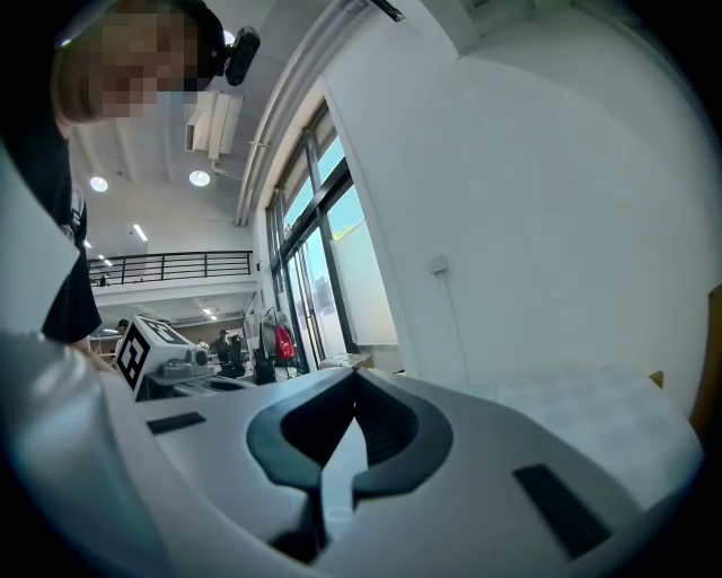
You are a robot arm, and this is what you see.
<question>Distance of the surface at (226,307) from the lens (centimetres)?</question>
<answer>444.0 centimetres</answer>
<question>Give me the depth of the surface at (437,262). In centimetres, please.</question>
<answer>79.6 centimetres</answer>
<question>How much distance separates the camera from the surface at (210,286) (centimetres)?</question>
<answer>357.7 centimetres</answer>
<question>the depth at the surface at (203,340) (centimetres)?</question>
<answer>407.0 centimetres</answer>
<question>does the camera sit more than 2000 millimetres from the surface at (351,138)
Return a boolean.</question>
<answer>False</answer>
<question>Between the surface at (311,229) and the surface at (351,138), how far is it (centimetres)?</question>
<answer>135.4 centimetres</answer>
